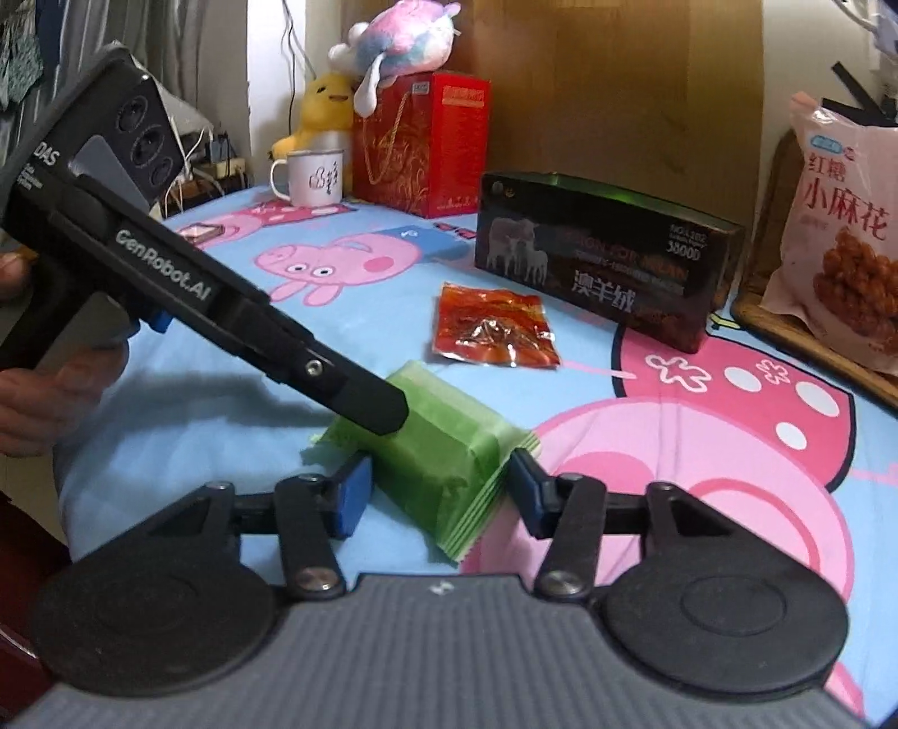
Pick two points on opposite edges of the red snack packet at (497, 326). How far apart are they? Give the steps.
True size ~ 7.3 cm
Edges: (435, 320), (552, 333)
Size in pixels = sqrt((552 - 435)**2 + (333 - 320)**2) = 118 px
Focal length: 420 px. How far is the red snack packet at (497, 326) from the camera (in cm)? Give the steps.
Distance = focal length * true size / size in pixels = 420 * 7.3 / 118 = 26.0 cm
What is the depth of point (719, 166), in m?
0.35
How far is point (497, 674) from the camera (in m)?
0.04
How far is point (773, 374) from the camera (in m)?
0.22
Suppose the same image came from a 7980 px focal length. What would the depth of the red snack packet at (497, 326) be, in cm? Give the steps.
Distance = focal length * true size / size in pixels = 7980 * 7.3 / 118 = 493.7 cm
